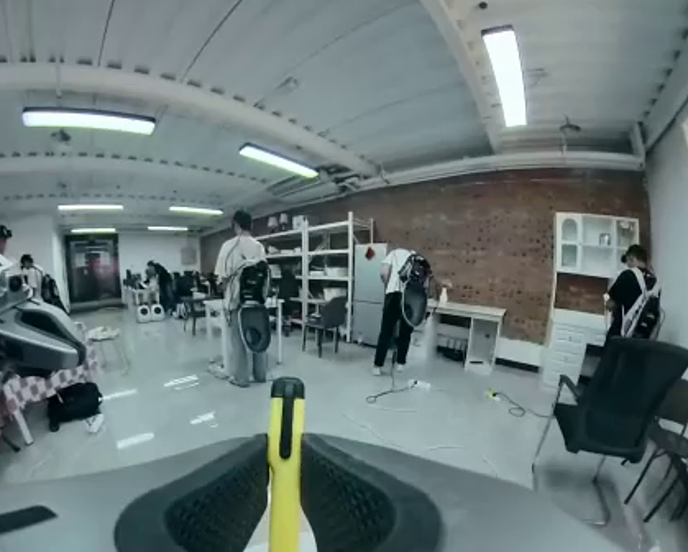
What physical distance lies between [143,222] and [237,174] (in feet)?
10.584

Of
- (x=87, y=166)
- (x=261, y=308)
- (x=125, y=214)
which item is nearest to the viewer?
(x=261, y=308)

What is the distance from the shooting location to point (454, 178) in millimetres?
4161

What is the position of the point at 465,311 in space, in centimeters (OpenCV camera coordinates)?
(173.3, 45.5, 350.2)

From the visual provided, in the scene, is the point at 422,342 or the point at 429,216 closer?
the point at 422,342

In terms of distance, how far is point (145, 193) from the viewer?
15.893ft

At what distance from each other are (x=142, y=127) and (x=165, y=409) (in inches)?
118.56

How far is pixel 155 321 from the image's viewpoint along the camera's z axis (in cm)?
532.2

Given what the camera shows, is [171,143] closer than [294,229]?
Yes

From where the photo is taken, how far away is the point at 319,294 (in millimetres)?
5290

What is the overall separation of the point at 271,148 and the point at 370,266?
2589 millimetres

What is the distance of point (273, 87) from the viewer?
8.047ft

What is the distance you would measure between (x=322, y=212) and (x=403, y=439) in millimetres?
5046

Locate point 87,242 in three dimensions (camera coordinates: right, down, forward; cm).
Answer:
(-697.9, -128.6, 471.2)

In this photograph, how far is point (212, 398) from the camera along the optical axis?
2146 millimetres

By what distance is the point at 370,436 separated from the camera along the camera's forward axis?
1.837 metres

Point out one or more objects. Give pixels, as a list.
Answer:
- yellow utility knife [281, 496]

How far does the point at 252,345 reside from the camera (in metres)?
2.379
